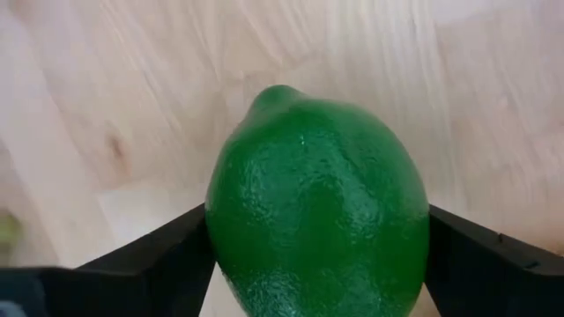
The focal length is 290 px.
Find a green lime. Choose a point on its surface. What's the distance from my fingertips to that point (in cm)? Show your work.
Where the fingertips would meet: at (310, 208), depth ≈ 10.9 cm
Green lime: at (318, 202), depth ≈ 7.2 cm
Forward = object depth − fingertip depth = 7.2 − 10.9 = -3.7 cm
Right of the fingertips ≈ -0.2 cm
Down from the fingertips ≈ -0.8 cm
Distance = √(forward² + right² + down²) = √((-3.7)² + (-0.2)² + (-0.8)²) = 3.8 cm
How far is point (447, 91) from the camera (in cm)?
11.1
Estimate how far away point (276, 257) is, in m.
0.074
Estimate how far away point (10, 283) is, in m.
0.035
